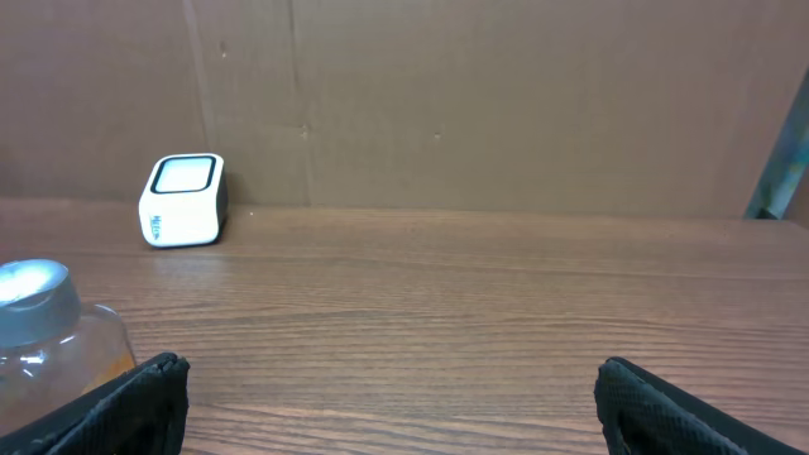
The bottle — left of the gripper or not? yes
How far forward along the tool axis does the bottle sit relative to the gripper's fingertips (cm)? 6.4 cm
